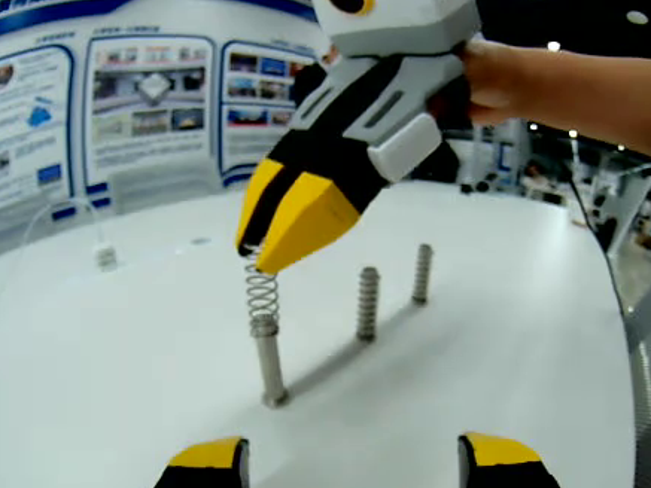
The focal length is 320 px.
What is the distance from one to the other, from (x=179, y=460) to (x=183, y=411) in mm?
104

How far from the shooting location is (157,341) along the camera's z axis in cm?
23.0

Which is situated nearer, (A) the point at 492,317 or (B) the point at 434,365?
(B) the point at 434,365

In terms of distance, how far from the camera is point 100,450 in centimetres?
11.8

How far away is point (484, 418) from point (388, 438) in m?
0.063

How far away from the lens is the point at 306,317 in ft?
0.888

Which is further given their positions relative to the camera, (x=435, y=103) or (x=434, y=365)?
(x=434, y=365)

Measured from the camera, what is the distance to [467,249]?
47.9cm

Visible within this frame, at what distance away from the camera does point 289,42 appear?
7.722 feet

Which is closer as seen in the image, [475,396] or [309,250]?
[309,250]

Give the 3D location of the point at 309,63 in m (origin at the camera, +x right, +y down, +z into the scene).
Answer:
(-0.173, -1.667, 2.552)

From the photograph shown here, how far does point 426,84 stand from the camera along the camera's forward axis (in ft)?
0.398

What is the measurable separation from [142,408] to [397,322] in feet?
0.700

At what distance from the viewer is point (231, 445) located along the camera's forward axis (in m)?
0.086

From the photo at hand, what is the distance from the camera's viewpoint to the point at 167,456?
125 millimetres

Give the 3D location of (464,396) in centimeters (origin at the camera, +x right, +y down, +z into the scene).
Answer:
(8.8, 9.5, 16.9)

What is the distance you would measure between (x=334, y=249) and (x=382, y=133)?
0.349 meters
